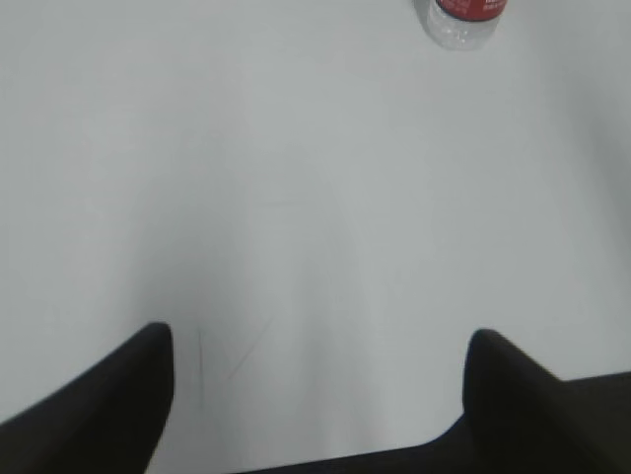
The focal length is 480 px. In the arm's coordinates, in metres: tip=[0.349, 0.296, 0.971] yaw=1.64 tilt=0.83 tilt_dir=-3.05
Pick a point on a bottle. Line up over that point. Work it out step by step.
Bottle: pixel (461, 20)
Spot straight below the gripper: (327, 416)
Error right in the image ≈ 0.105 m
Error up in the image ≈ 0.284 m
Image right, in the arm's axes = (cos(yaw), sin(yaw)) = (cos(1.64), sin(1.64)) = (-0.069, 0.998)
Image up, in the arm's axes = (-sin(yaw), cos(yaw)) = (-0.998, -0.069)
Move = error right × image right + error up × image up = 0.105 × (-0.069, 0.998) + 0.284 × (-0.998, -0.069) = (-0.291, 0.085) m
New position = tip + move = (0.349, 0.296) + (-0.291, 0.085) = (0.058, 0.381) m
Length of the move = √((-0.291)² + 0.085²) = 0.303 m
Lined up already (within 0.02 m)? 0.303 ≥ 0.02, so no
